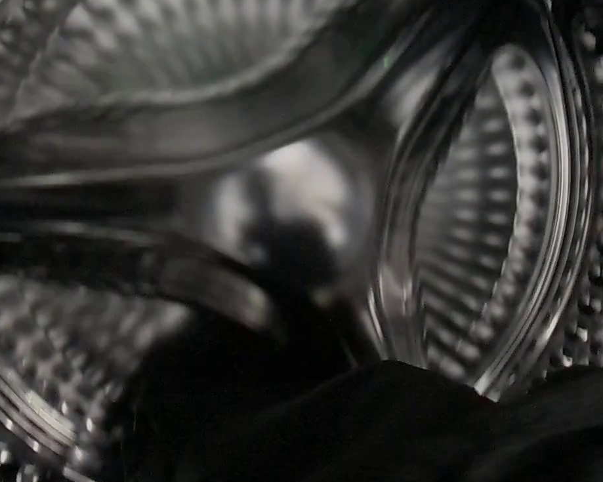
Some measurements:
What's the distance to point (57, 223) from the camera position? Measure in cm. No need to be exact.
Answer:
16 centimetres
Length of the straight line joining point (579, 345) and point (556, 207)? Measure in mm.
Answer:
125 millimetres
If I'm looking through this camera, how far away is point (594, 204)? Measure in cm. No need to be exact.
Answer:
23 centimetres
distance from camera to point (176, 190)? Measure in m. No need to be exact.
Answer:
0.16 metres
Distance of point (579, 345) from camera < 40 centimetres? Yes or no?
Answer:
yes
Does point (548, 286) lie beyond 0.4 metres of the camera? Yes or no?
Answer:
no
